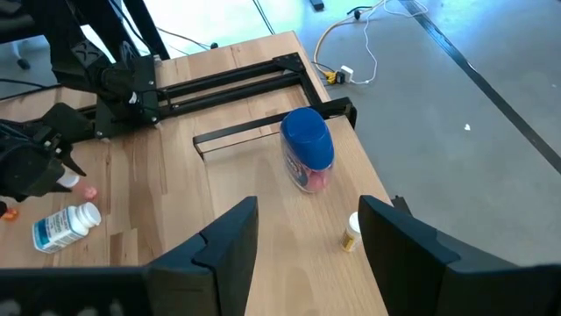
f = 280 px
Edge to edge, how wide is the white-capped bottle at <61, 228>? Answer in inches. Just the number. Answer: 2.2
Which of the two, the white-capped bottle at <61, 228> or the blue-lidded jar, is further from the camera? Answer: white-capped bottle
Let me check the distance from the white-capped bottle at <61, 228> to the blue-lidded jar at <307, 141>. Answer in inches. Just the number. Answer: 16.6
